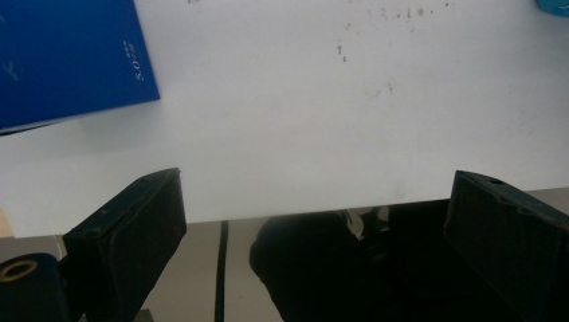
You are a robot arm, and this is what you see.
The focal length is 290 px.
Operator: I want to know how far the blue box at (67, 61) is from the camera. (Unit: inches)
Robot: About 7.1 inches from the camera.
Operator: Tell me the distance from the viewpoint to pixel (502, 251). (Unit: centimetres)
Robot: Close to 7.0 centimetres.
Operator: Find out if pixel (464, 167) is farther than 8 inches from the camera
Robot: Yep
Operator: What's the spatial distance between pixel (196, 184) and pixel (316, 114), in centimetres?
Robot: They're about 14.9 centimetres apart.
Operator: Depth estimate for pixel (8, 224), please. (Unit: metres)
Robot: 0.348 metres, roughly.
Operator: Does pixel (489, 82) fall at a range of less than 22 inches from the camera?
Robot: Yep
